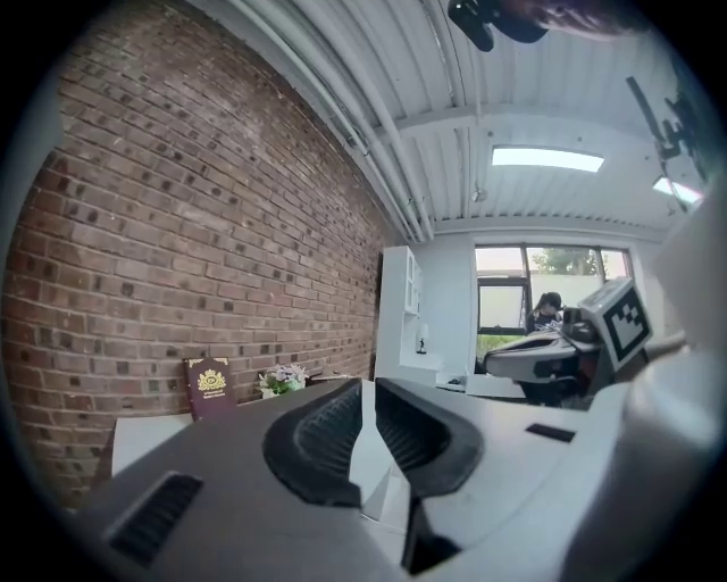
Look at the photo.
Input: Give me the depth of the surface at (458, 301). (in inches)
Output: 98.7 inches
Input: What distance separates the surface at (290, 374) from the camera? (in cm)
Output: 62.0 centimetres
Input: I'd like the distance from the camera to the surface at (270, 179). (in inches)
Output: 27.0 inches
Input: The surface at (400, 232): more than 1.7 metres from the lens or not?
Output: yes
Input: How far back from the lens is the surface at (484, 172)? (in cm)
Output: 161.6 centimetres
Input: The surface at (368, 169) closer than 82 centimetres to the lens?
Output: no
